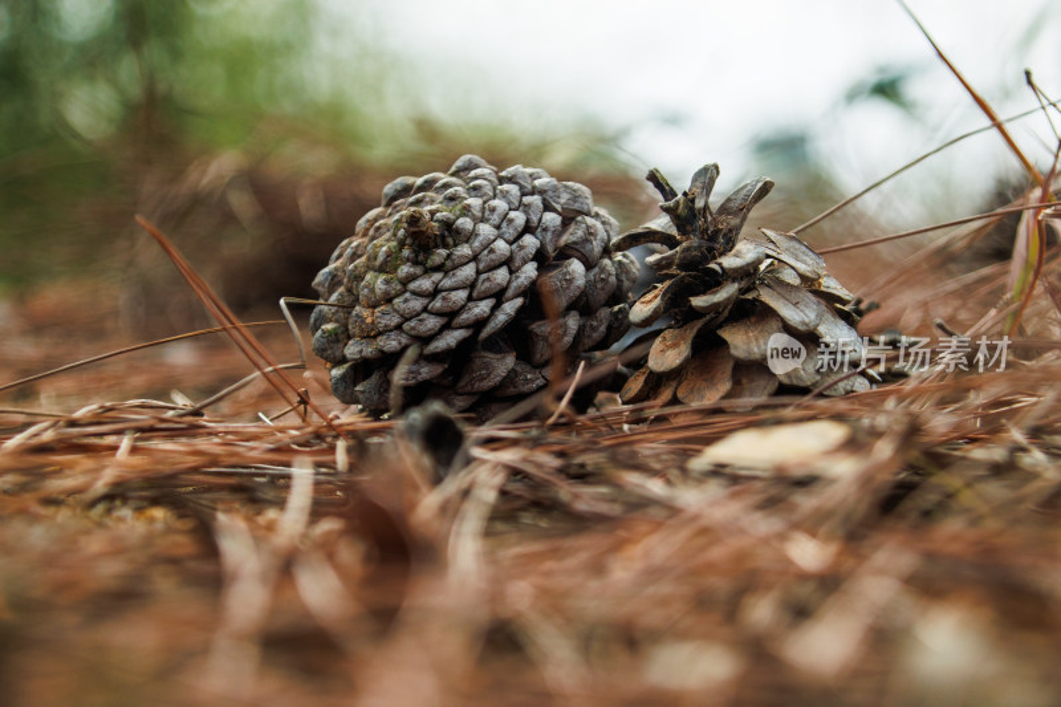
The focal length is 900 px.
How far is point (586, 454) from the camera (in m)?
0.157
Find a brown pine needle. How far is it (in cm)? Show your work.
Pixel: (232, 326)
Edge pixels: (137, 215), (336, 430)
Size in pixels = √((336 - 137)² + (430 - 215)²) = 293 px
Physical size ≈ 5.8 cm
Depth = focal length × physical size / size in pixels = 900 × 5.8 / 293 = 17.8 cm
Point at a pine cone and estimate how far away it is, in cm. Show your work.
Pixel: (470, 288)
Edge pixels: (313, 338), (616, 232)
Size in pixels = √((616 - 313)² + (338 - 232)²) = 321 px
Physical size ≈ 6.7 cm
Depth = focal length × physical size / size in pixels = 900 × 6.7 / 321 = 18.8 cm
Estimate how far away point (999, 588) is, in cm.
11.5
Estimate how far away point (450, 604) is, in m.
0.115
